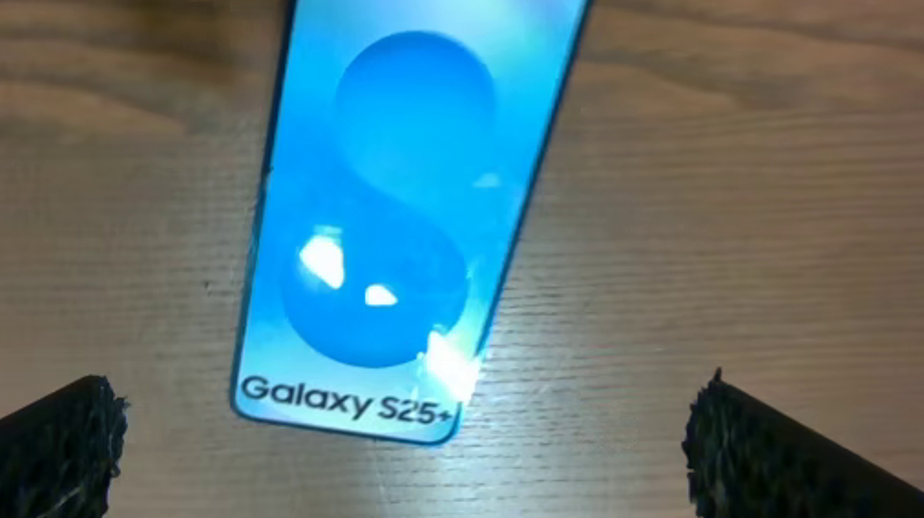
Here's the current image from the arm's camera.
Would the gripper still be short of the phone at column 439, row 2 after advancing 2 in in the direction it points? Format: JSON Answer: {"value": true}
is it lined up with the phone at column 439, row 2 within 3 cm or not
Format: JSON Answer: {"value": false}
